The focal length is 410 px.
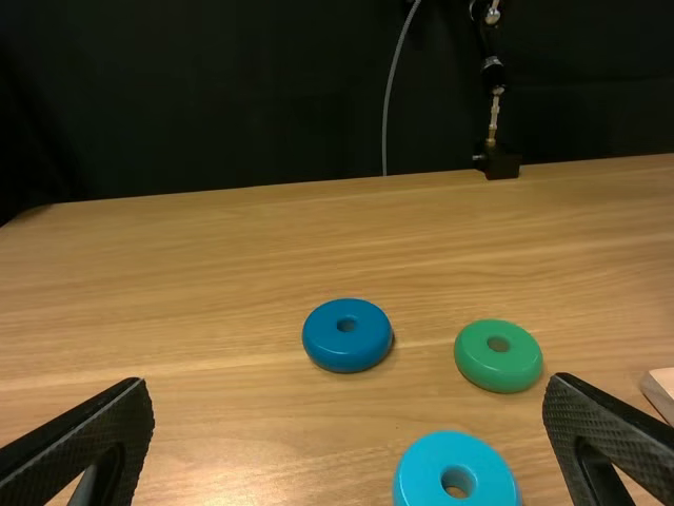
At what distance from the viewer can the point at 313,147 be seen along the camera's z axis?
66.5 centimetres

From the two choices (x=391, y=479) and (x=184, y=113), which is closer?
(x=391, y=479)

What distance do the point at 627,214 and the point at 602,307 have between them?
20.0 cm

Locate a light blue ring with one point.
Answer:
(420,480)

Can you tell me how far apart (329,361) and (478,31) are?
535 millimetres

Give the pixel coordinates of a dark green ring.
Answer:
[497, 371]

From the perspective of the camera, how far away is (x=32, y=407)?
27.9cm

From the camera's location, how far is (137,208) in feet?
1.84

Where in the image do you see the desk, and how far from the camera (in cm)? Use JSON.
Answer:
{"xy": [212, 274], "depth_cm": 41.0}

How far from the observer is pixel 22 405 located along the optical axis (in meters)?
0.28

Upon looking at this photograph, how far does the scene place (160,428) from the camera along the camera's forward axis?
260mm

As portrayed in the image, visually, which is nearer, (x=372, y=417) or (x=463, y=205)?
(x=372, y=417)

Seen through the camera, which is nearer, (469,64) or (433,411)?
(433,411)

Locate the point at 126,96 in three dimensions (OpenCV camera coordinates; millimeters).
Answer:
(-315, -228, 603)

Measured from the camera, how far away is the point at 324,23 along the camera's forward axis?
22.86 inches

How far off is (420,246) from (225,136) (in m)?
0.38

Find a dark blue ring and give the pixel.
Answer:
(348, 355)

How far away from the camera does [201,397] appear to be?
10.97 inches

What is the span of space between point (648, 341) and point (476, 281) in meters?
0.13

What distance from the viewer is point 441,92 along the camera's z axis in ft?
2.14

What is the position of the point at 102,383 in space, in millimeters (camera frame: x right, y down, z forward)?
(-172, 96, 295)
